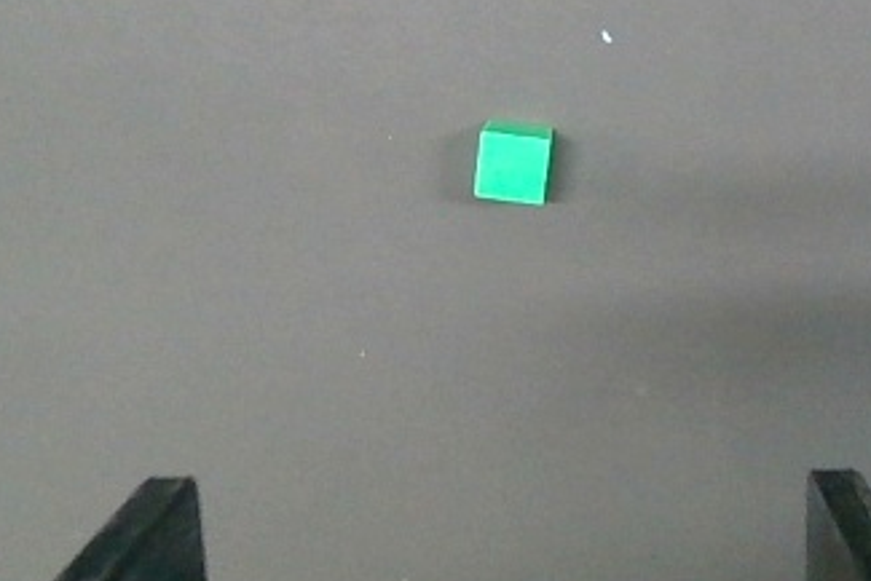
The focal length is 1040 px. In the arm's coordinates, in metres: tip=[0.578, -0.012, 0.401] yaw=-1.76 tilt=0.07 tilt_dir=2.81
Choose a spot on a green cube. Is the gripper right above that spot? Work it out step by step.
Green cube: at (515, 151)
Where the gripper would land: (563, 143)
Gap right in the image ≈ -0.025 m
Gap up in the image ≈ -0.001 m
Image right, in the arm's axes = (cos(yaw), sin(yaw)) = (cos(-1.76), sin(-1.76)) = (-0.188, -0.982)
Image up, in the arm's axes = (-sin(yaw), cos(yaw)) = (0.982, -0.188)
Move = gap right · image right + gap up · image up = -0.025 · (-0.188, -0.982) + (-0.001) · (0.982, -0.188) = (0.004, 0.025) m
Goal = tip + move = (0.578, -0.012) + (0.004, 0.025) = (0.582, 0.013) m
Length of the move = √(0.004² + 0.025²) = 0.025 m
Lined up (within 0.02 m)? 0.025 ≥ 0.02, so no
